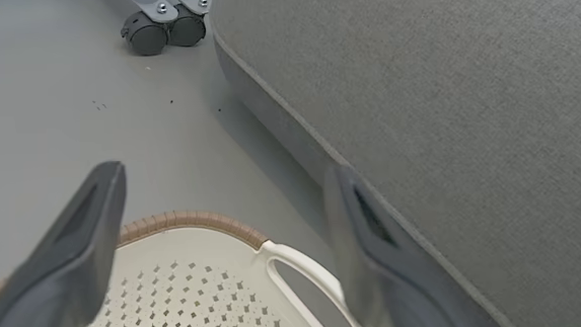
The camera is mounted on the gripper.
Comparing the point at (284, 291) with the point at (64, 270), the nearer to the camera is the point at (64, 270).
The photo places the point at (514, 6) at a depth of 13 inches.
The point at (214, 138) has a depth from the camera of 24 inches.
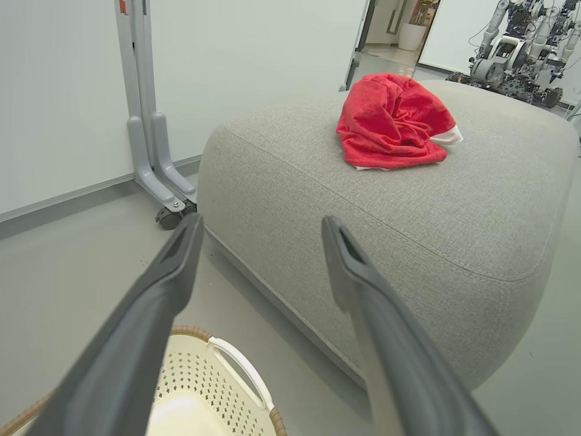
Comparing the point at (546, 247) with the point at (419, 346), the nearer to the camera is the point at (419, 346).
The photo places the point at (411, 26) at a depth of 162 inches.
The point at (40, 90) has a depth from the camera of 20 inches.
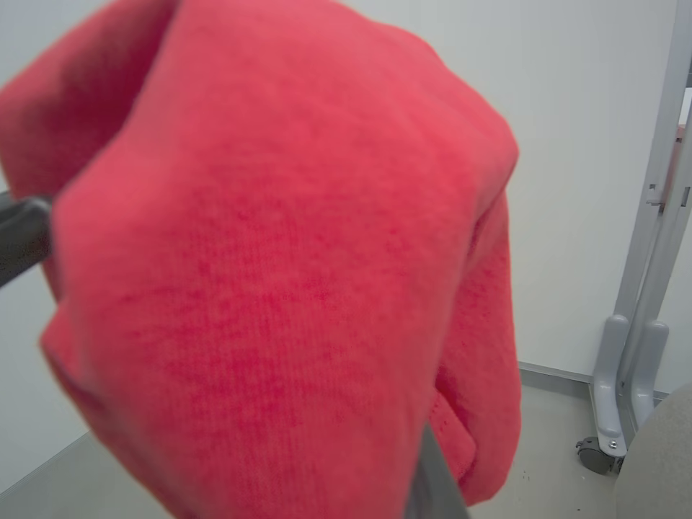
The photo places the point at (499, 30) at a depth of 25 inches.
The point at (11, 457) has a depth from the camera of 23 inches.
